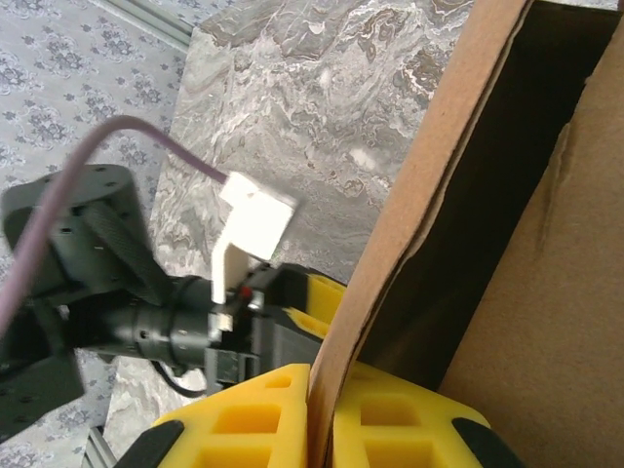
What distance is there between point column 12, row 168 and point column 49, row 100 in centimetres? around 11.7 cm
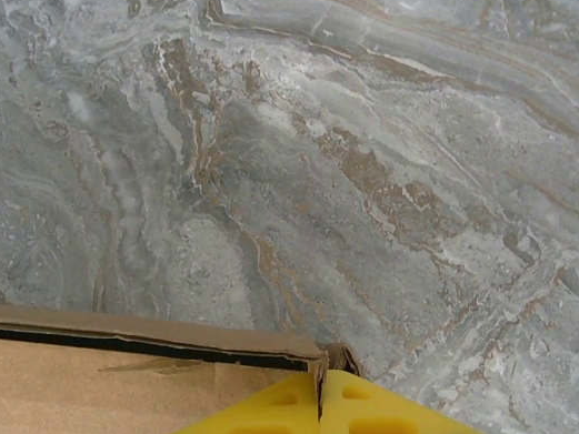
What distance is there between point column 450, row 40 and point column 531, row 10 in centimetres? around 7.4 cm
